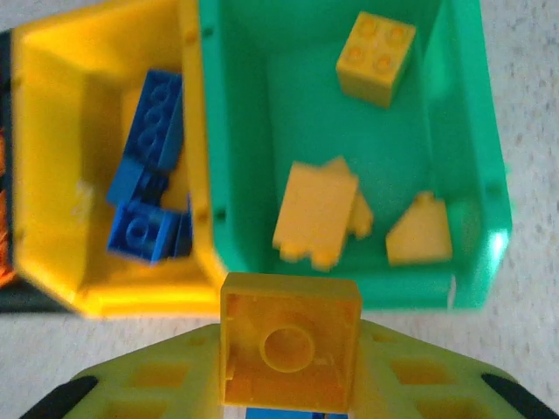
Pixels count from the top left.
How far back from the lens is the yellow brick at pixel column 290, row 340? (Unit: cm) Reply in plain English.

Along the camera's viewing axis, the yellow brick at pixel column 290, row 340 is 8.1 cm out.

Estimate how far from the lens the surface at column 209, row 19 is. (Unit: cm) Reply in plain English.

Looking through the camera, the surface at column 209, row 19 is about 16.3 cm away.

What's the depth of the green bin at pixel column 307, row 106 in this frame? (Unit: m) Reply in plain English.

The distance between the lens and the green bin at pixel column 307, row 106 is 0.225 m.

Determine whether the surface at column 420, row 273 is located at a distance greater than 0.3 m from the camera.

no

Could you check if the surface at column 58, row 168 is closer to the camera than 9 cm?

no

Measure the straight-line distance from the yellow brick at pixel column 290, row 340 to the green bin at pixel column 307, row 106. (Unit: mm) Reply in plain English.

The 3D distance between the yellow brick at pixel column 290, row 340 and the green bin at pixel column 307, row 106 comes to 176 mm.

